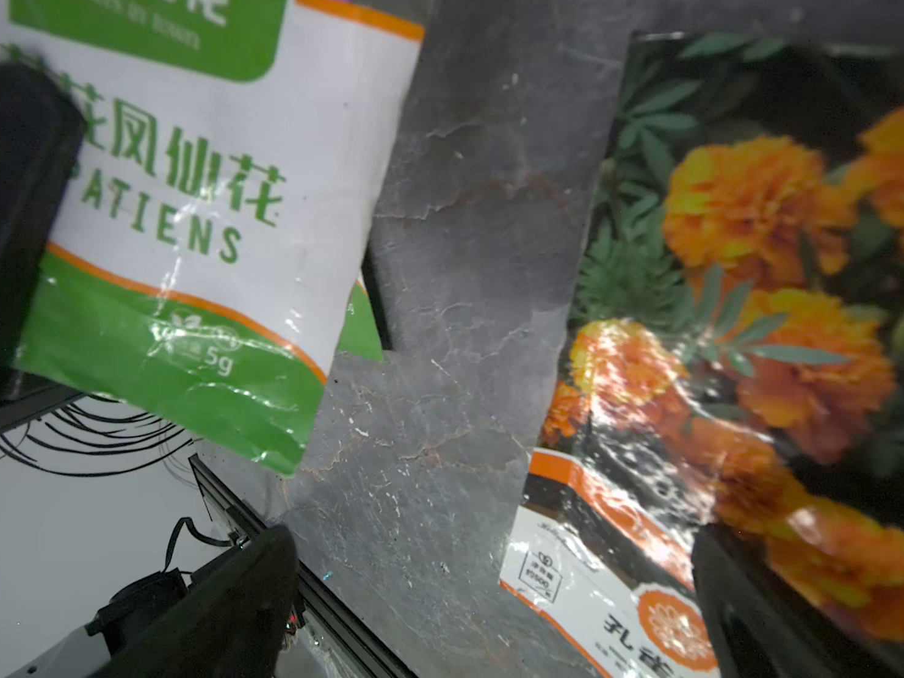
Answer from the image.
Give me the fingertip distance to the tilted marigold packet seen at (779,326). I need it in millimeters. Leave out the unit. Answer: 74
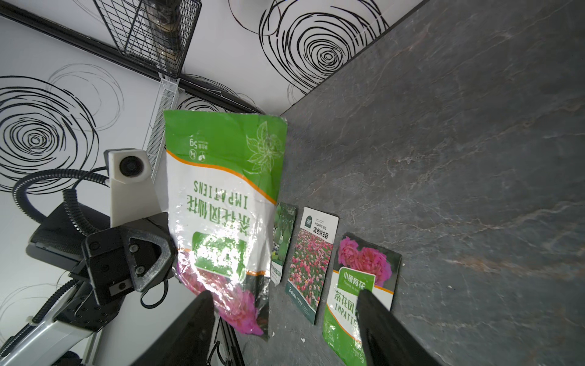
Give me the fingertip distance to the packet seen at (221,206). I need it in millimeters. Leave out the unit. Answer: 73
